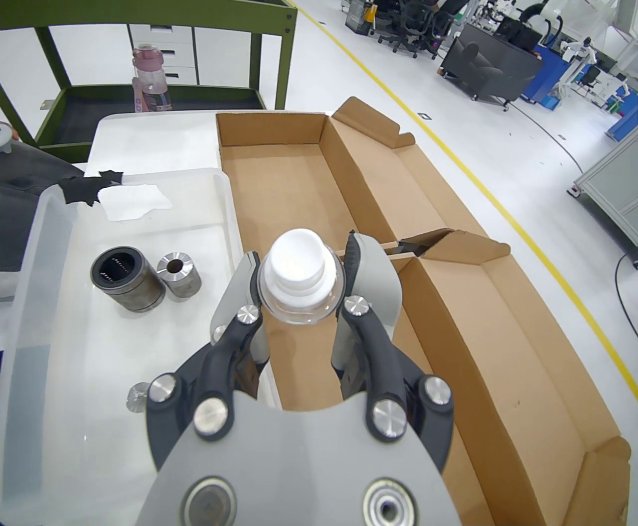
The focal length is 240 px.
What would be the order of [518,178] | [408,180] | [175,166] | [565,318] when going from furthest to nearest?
[518,178]
[565,318]
[408,180]
[175,166]

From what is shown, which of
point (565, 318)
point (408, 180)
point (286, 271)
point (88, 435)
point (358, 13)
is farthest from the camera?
point (358, 13)

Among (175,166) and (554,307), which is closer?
(175,166)

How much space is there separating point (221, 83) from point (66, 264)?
188.3 cm

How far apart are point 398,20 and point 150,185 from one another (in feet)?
14.492

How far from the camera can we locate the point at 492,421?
0.759 ft

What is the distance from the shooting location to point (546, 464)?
22.2 cm

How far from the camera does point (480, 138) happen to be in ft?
7.106

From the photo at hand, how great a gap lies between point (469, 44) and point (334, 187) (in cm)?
354.7

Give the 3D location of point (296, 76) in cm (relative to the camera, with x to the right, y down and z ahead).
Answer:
(-13.9, -155.0, 202.3)

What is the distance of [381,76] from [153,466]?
3.209 m

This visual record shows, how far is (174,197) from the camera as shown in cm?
30.6

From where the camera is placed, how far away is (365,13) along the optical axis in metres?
3.214

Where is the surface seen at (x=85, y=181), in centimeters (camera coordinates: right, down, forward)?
(-25.2, -8.1, 25.2)

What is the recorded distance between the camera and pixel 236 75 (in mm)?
1668

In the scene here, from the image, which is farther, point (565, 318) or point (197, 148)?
point (565, 318)

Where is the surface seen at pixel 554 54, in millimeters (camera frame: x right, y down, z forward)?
(3115, -2565, 2617)

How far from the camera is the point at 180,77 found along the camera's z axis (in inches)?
61.63

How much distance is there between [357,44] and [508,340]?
3.962 meters

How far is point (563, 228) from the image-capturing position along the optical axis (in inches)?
65.36

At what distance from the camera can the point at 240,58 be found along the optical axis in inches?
62.77

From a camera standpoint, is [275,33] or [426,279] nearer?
[426,279]

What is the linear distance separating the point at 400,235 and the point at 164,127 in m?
0.506
